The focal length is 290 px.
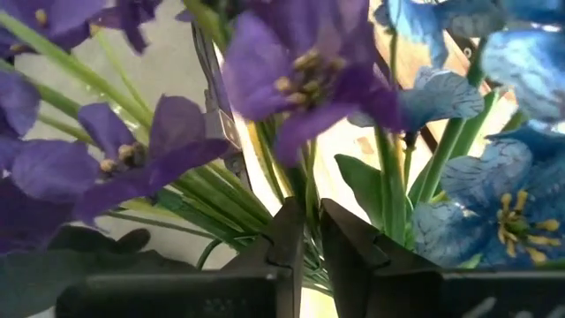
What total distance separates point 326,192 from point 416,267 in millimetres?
274

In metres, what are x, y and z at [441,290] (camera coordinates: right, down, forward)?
(0.019, 0.017, 0.036)

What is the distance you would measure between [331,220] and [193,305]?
0.06 meters

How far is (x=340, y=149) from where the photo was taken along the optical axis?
34.2 cm

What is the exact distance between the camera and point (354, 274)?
2.64 inches

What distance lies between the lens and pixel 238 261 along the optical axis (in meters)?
0.06

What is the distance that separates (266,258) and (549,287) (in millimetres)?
46

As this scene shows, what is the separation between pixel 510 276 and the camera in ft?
0.11

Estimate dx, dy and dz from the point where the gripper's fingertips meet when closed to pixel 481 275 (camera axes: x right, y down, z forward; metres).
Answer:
(0.013, -0.004, -0.075)

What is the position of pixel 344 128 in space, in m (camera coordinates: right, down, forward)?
(0.070, -0.037, 0.351)

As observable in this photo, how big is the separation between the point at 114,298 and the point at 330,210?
0.216 ft

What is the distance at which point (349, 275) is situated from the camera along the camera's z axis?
7.1cm

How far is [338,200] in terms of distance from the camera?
32.5 centimetres

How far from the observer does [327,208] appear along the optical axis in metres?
0.09

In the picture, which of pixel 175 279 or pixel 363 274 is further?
pixel 363 274

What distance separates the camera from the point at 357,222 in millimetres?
82

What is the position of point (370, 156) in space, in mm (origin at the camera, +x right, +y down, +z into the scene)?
(96, -2, 333)

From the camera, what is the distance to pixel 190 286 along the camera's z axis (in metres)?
0.03

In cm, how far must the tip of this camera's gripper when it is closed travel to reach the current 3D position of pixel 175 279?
7.9

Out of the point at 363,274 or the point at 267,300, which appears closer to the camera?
the point at 267,300
